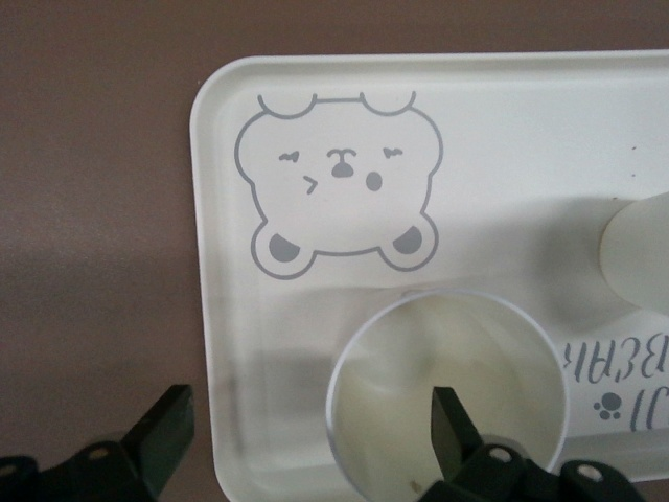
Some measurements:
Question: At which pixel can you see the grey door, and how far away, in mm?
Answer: There isn't a grey door in this view.

Question: Camera distance of the tray at (502, 116), in mm?
Answer: 208 mm

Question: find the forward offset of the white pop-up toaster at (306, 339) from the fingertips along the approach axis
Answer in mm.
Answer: The camera can't see the white pop-up toaster from here.

